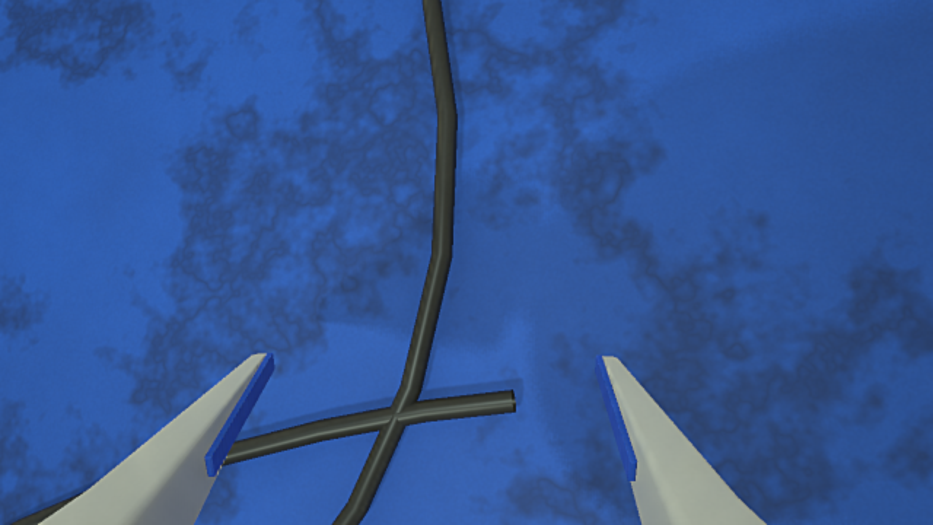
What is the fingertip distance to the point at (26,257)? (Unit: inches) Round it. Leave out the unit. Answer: 5
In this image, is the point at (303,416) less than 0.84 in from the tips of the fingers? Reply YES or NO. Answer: NO
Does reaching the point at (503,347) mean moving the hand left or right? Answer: right
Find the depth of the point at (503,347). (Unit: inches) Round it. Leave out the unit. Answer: 6
